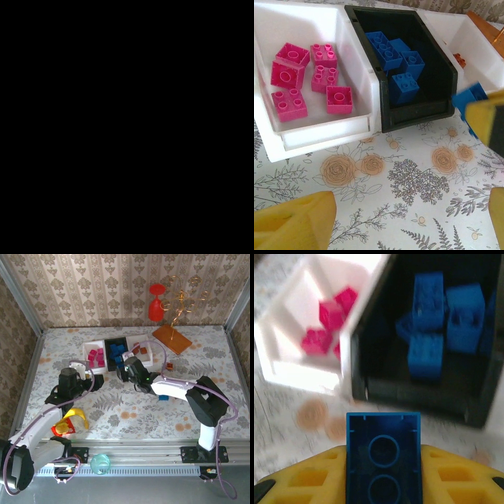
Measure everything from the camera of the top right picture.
[request] What lateral offset separates the black tray at <417, 112> from the gripper's fingertips (centimeters)? Tell me briefly.
[reply] About 1.0 centimetres right, I think.
[request] How far does the arm still need to advance before the fingertips are even with the black tray at <417, 112> (centimeters)? Tell me briefly.
[reply] About 18.6 centimetres.
